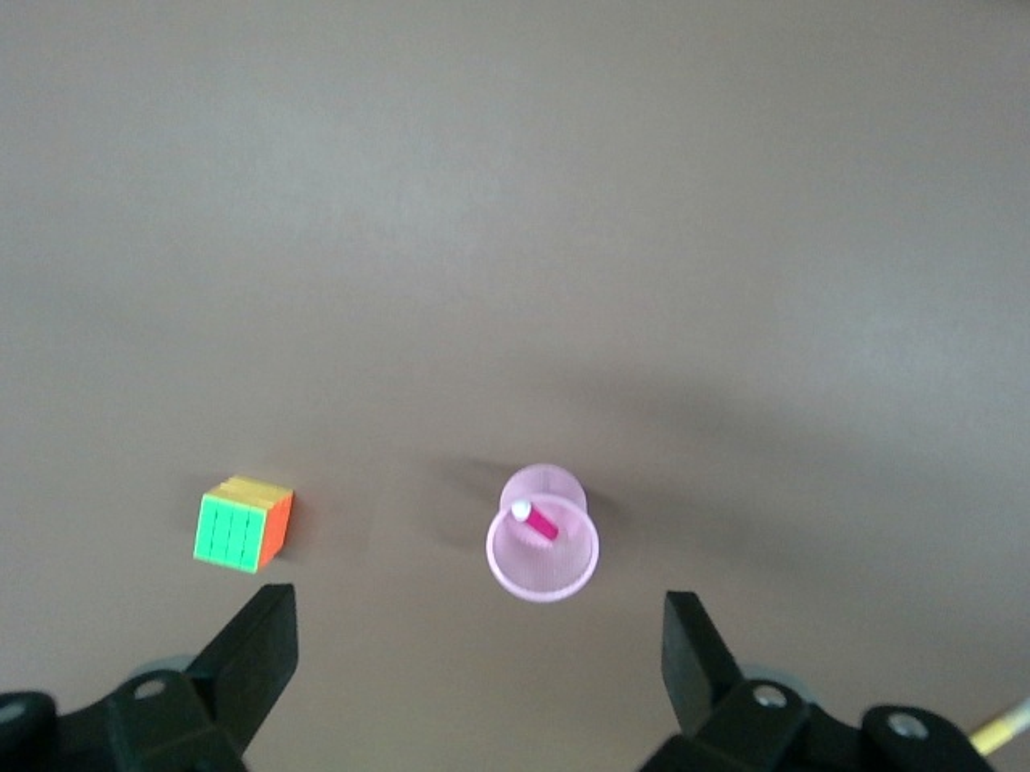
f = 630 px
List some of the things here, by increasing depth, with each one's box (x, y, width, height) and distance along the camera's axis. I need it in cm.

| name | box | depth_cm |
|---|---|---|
| pink marker | [512, 500, 46, 42] | 47.7 |
| pink plastic cup | [486, 465, 113, 138] | 54.5 |
| colorful puzzle cube | [193, 476, 100, 97] | 55.1 |

